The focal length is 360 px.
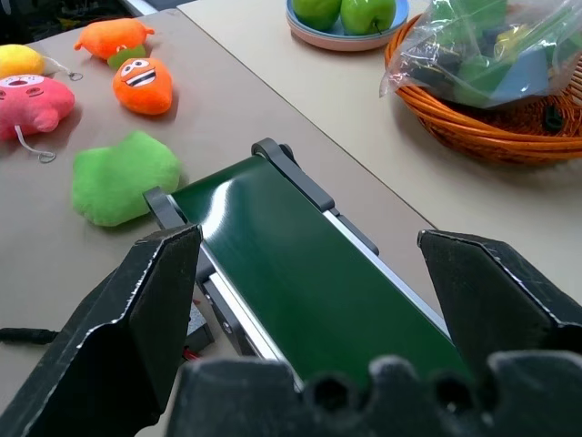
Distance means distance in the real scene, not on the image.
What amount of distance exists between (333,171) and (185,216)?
17.3cm

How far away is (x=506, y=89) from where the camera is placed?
1.103 feet

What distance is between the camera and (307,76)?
48.9cm

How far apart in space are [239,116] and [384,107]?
17.6 centimetres

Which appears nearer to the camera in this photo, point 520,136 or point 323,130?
point 520,136

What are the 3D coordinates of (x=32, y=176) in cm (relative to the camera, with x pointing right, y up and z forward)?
(-25.9, 4.1, 36.3)

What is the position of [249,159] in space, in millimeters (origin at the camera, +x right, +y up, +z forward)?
(-30, 46, 292)

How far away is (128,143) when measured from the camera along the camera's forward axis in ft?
1.11

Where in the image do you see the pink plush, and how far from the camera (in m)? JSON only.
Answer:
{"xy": [35, 97], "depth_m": 0.381}

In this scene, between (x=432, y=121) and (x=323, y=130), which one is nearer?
(x=432, y=121)

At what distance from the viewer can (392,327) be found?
0.20 metres

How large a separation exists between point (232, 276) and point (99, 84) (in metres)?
0.39

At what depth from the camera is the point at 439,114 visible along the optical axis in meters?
0.33

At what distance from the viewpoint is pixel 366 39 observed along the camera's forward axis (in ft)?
1.62

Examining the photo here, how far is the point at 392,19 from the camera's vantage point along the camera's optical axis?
494mm

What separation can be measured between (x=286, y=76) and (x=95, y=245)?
0.32 meters

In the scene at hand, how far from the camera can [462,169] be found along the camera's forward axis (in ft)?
1.21

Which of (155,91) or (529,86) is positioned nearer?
(529,86)
